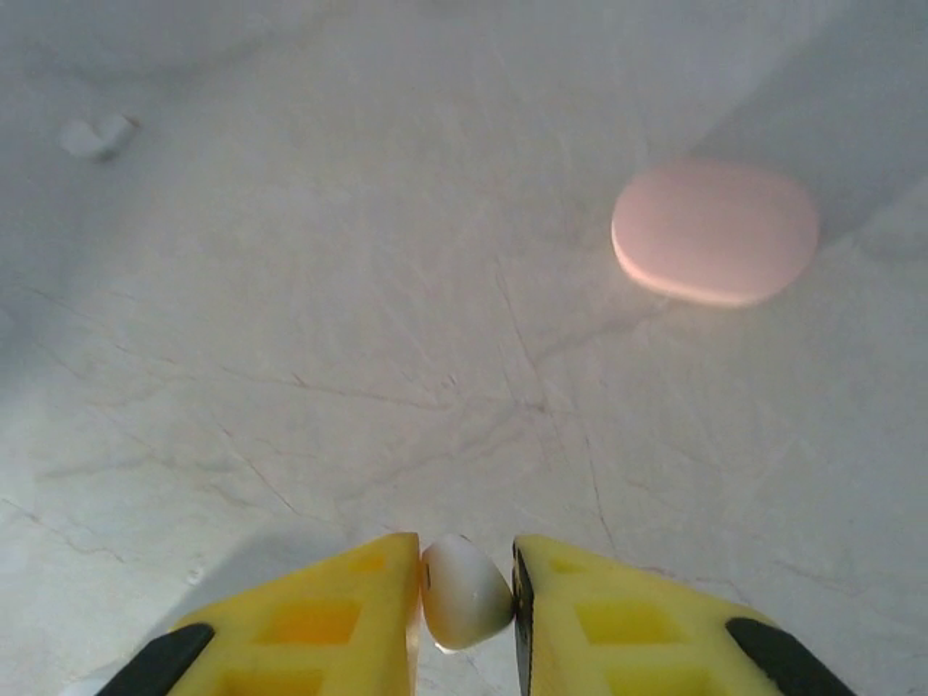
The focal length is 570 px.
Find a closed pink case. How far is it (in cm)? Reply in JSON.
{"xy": [714, 232], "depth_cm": 17.2}
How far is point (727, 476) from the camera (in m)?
0.188
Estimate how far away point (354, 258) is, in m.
0.230
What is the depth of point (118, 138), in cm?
26.4
